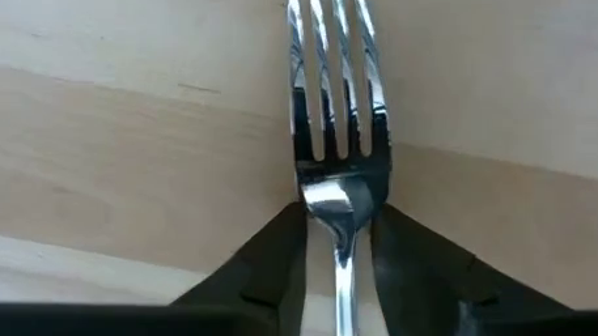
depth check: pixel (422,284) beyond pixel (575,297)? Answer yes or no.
no
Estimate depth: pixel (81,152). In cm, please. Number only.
10.3
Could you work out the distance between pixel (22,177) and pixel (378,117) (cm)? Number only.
9.0
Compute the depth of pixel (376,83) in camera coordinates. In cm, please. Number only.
9.4
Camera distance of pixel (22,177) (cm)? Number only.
10.6
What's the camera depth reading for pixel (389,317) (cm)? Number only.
9.0
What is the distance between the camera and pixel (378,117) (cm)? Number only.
9.6
